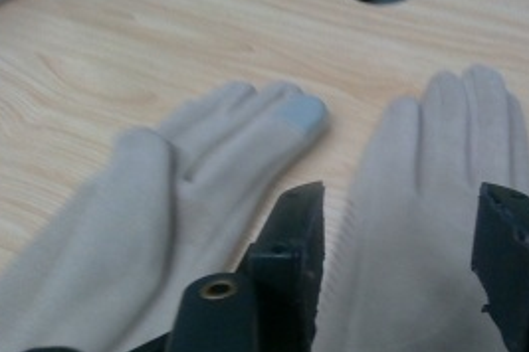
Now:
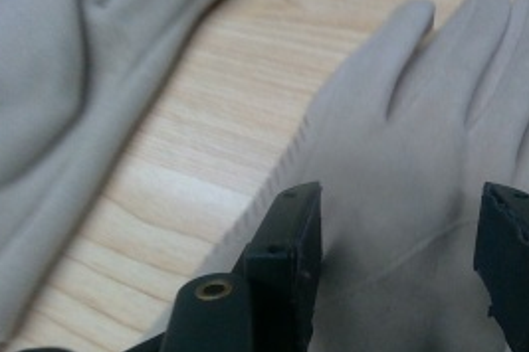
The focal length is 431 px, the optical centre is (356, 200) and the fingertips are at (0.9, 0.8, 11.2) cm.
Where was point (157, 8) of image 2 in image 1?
[236, 183]
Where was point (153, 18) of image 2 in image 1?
[231, 192]
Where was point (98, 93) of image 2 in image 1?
[178, 267]
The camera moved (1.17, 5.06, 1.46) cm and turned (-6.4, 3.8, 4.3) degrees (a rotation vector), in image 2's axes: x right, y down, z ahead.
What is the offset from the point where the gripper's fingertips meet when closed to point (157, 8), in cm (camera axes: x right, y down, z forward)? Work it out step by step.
In image 1: (236, 183)
Lens distortion: small
With the camera's turn undone = (236, 183) rotated by (6.4, -3.8, -4.3) degrees = (200, 144)
Disparity in y = 144 − 8 = 136 px
Pixels from centre = 144 − 200 = -56 px
Depth = (focal length × move down − pixels from centre × move ahead) / disparity = (431 × 5.06 − (-56) × 1.46) / 136 = (2180.86 − (-81.76)) / 136 = 2262.62 / 136 = 16.6 cm
Right of the camera = (x − centre x) × depth / focal length = (157 − 356) × 16.6 / 431 = -7.7 cm
Down from the camera = (y − centre y) × depth / focal length = (8 − 200) × 16.6 / 431 = -7.4 cm
Offset = (right, down, depth) − fingertips = (-7.7, -7.4, 16.6) − (0.9, 0.8, 11.2) = (-8.6, -8.2, 5.4) cm
Between the fingers? no
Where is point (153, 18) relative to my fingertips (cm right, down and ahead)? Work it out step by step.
In image 1: (231, 192)
Lens distortion: small
With the camera's turn undone = (231, 192) rotated by (6.4, -3.8, -4.3) degrees = (196, 154)
Disparity in y = 154 − 18 = 136 px
Pixels from centre = 154 − 200 = -46 px
Depth = (focal length × move down − pixels from centre × move ahead) / disparity = (431 × 5.06 − (-46) × 1.46) / 136 = (2180.86 − (-67.16)) / 136 = 2248.02 / 136 = 16.5 cm
Right of the camera = (x − centre x) × depth / focal length = (153 − 356) × 16.5 / 431 = -7.8 cm
Down from the camera = (y − centre y) × depth / focal length = (18 − 200) × 16.5 / 431 = -7.0 cm
Offset = (right, down, depth) − fingertips = (-7.8, -7.0, 16.5) − (0.9, 0.8, 11.2) = (-8.7, -7.8, 5.3) cm
Between the fingers? no
